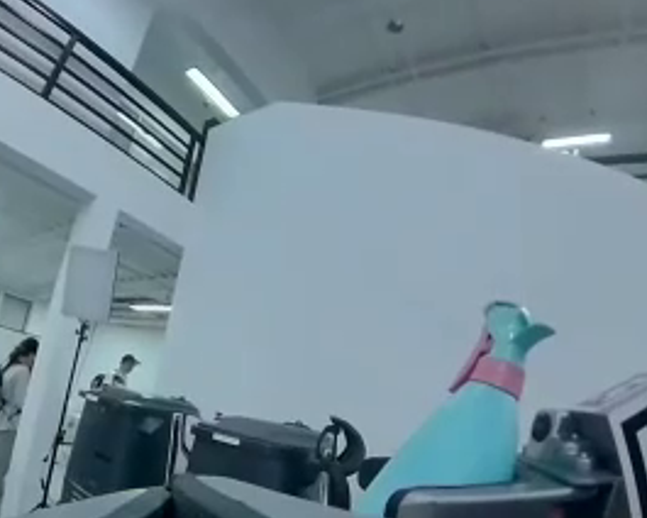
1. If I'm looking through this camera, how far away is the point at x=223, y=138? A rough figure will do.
11 feet
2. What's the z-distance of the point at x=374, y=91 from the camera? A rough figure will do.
19 feet
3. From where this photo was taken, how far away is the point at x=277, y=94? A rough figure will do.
15 feet
